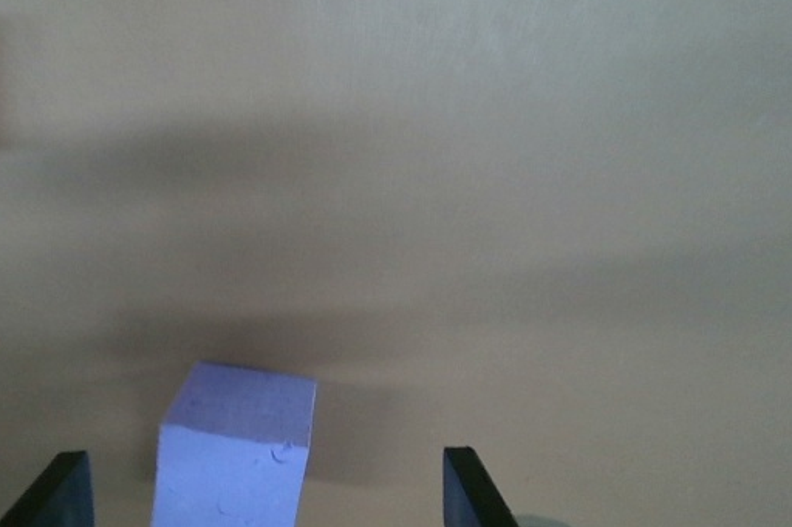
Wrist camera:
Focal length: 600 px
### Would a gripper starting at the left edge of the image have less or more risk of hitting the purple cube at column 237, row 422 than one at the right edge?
More.

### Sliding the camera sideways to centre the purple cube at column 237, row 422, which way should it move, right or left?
Left.

